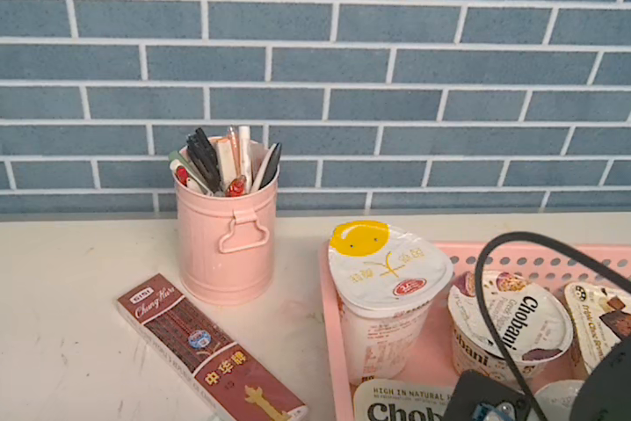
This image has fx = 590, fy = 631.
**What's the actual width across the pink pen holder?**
3.4 in, roughly.

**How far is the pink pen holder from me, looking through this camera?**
The camera is 19.8 in from the pink pen holder.

